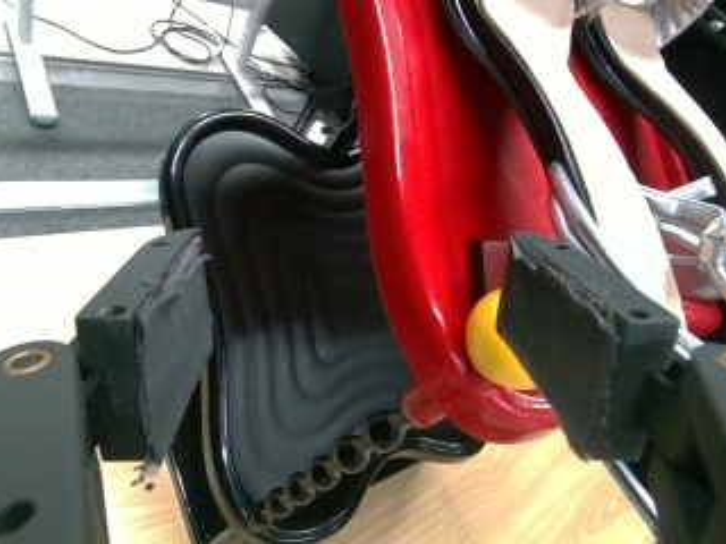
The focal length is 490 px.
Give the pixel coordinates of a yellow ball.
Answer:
(491,341)

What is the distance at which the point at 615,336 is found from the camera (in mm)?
75

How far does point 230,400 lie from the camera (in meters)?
0.32

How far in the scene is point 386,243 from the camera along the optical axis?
0.17 metres

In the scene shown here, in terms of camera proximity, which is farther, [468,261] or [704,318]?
[704,318]

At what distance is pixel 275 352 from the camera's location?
1.160 feet

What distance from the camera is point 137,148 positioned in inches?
56.52

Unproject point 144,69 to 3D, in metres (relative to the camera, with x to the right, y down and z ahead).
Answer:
(-0.771, -0.715, 1.660)

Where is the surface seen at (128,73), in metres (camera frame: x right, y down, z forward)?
(-0.801, -0.677, 1.603)

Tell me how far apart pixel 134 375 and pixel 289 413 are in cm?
29.9

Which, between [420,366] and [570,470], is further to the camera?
[570,470]

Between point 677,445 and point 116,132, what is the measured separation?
1.63m

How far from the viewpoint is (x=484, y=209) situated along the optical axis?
7.85 inches

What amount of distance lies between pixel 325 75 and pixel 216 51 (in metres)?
0.46

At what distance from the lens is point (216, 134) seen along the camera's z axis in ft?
1.10

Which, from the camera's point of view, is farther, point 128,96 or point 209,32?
point 209,32

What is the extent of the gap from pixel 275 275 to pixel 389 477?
0.844ft

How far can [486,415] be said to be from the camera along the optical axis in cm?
17.1
